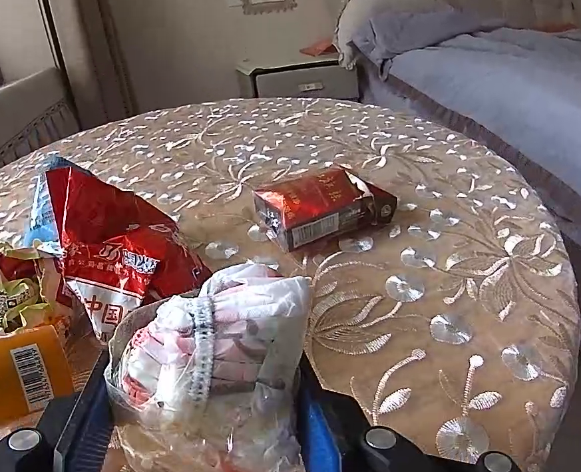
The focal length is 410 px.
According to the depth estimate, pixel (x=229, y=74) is 1.891 metres from the camera.
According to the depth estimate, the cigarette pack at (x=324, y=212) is 0.267 metres from the camera.
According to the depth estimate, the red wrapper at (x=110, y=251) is 0.161 metres from the camera.
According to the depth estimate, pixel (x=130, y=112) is 1.733 metres from the camera.
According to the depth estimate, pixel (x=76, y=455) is 0.064 metres from the camera.
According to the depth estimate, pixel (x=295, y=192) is 0.272 metres from the camera.
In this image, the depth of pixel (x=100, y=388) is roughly 0.088 metres.
